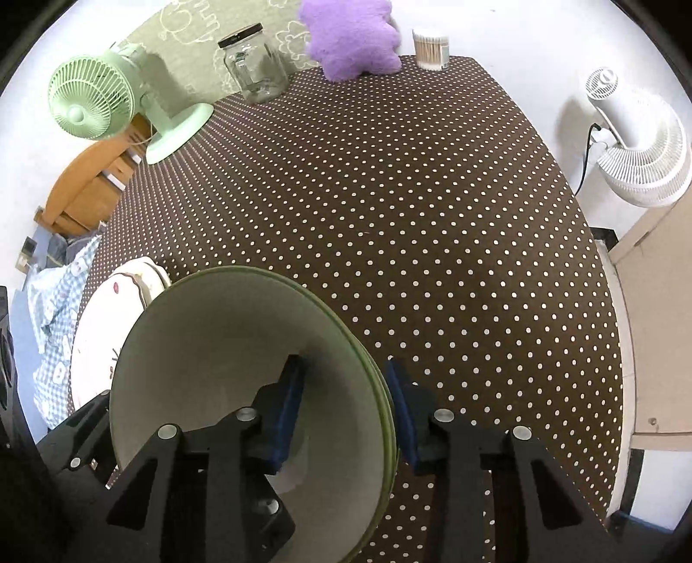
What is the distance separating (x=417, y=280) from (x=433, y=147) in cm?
14.4

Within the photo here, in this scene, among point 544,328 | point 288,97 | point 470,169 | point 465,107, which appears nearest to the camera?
point 544,328

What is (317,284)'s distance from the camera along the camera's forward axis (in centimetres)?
19.5

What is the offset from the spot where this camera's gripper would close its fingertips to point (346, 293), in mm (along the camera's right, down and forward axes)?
(1, -39, 58)

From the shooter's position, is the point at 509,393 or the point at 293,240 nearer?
the point at 509,393

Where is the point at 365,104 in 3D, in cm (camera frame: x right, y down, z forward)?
(2.8, -23.6, 26.6)

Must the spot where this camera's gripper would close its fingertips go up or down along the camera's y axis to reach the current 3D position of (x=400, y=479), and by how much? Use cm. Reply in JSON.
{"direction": "down", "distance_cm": 7.8}

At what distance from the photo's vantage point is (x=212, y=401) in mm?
117

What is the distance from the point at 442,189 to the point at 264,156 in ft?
0.662

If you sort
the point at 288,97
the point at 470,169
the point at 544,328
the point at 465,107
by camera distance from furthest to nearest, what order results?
1. the point at 288,97
2. the point at 465,107
3. the point at 470,169
4. the point at 544,328

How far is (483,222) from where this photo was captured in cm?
18.2

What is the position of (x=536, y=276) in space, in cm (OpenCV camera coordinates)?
(14.2, -1.5, 15.8)

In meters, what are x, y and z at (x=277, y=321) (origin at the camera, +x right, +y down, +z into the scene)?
(-0.026, 0.010, 0.101)

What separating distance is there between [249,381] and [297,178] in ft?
0.648

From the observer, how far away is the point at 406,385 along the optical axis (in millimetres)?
91

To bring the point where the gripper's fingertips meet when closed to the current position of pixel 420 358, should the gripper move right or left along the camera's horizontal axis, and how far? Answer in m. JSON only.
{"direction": "right", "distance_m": 0.047}

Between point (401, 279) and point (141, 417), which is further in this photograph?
point (401, 279)

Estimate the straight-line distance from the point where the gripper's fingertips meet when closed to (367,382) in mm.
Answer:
61

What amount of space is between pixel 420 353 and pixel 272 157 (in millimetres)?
252

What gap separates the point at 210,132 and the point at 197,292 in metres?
0.394

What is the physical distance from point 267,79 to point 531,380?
0.476 metres

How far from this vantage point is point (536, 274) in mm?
159

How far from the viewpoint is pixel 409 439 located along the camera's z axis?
69 mm

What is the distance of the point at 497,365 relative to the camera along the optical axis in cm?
14.6

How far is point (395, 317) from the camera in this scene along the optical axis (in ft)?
0.568

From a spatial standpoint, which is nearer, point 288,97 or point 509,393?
point 509,393

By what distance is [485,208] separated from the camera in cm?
18.7
